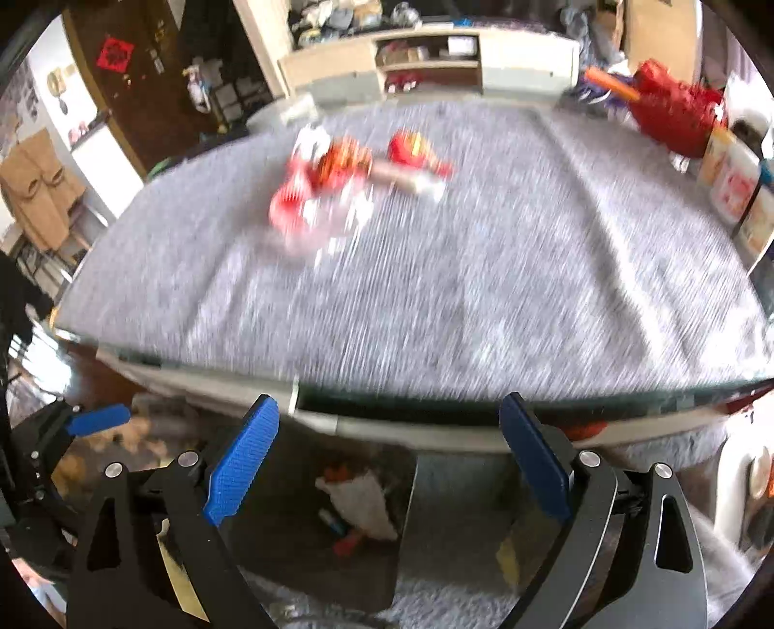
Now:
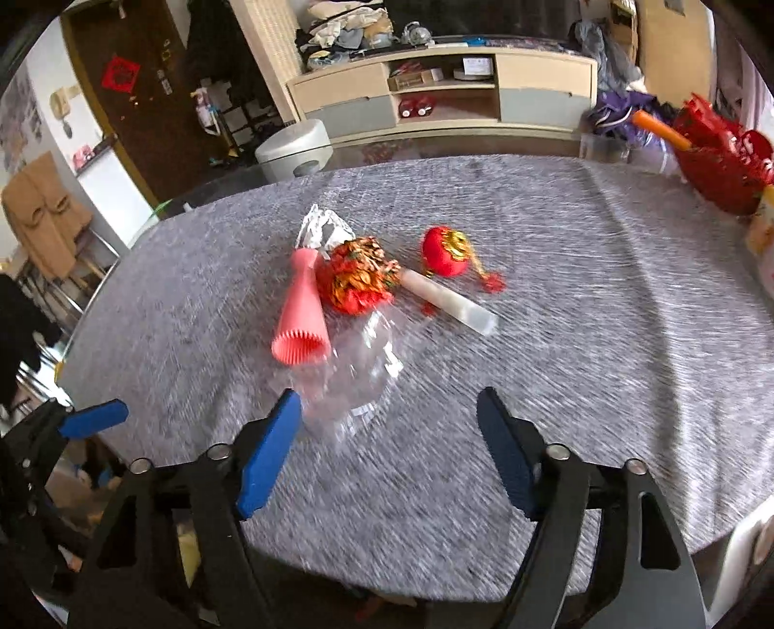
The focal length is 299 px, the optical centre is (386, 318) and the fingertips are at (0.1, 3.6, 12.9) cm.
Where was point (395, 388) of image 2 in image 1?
[364, 230]
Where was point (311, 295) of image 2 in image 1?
[302, 178]
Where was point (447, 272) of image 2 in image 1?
[408, 161]
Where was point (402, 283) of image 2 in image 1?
[372, 169]
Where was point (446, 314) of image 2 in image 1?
[406, 189]
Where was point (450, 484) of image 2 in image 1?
[408, 291]
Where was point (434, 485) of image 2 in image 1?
[394, 293]
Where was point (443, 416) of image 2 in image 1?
[401, 247]
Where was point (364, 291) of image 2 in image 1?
[342, 171]
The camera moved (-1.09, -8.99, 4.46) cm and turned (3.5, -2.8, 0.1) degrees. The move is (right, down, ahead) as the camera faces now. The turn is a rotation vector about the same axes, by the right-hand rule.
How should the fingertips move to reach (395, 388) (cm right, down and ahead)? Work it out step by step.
In image 1: (364, 230)
Lens distortion: small
Corrected for the turn = (364, 230) rotated by (-3.5, 2.8, -0.1) degrees = (379, 250)
Shift in y = 250 - 388 = -138 px
Pixels from centre = 250 - 318 = -68 px
Depth = (focal length * move down - pixels from centre * move ahead) / shift = (299 * (-8.99) - (-68) * 4.46) / (-138) = (-2688.01 - (-303.28)) / (-138) = -2384.73 / (-138) = 17.3 cm
Right of the camera ≈ 0.5 cm
Down from the camera ≈ 4.2 cm
From the fingertips = (right, down, depth) - fingertips = (0.5, 4.2, 17.3) - (0.1, 3.6, 12.9) = (0.4, 0.6, 4.4) cm
Is that point where the fingertips would close? no
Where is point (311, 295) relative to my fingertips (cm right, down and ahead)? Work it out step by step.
In image 1: (302, 178)
Lens distortion: too large to triangulate
Depth by eye ≈ 19.5 cm
Right of the camera = (x - centre x) * depth / focal length = (311 - 386) * 19.5 / 299 = -4.9 cm
Down from the camera = (y - centre y) * depth / focal length = (295 - 318) * 19.5 / 299 = -1.5 cm
From the fingertips = (right, down, depth) - fingertips = (-4.9, -1.5, 19.5) - (0.1, 3.6, 12.9) = (-5.0, -5.1, 6.6) cm
Is that point where the fingertips would close? no
